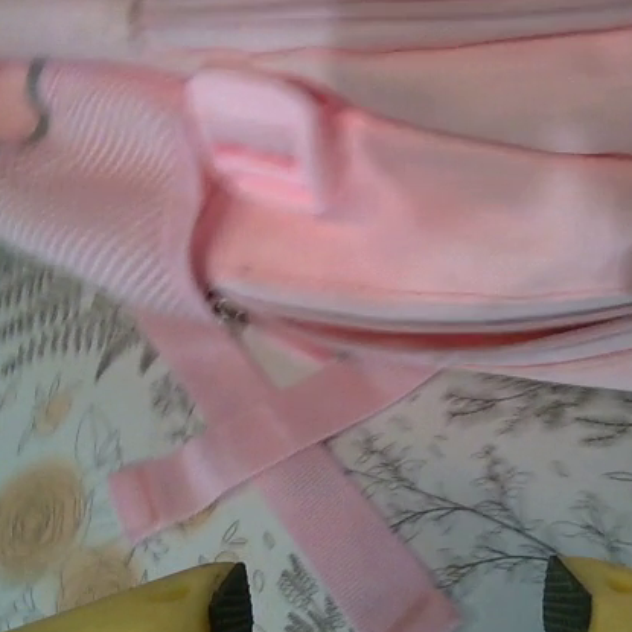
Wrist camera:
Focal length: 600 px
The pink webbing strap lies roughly 3.5 inches from the fingertips.
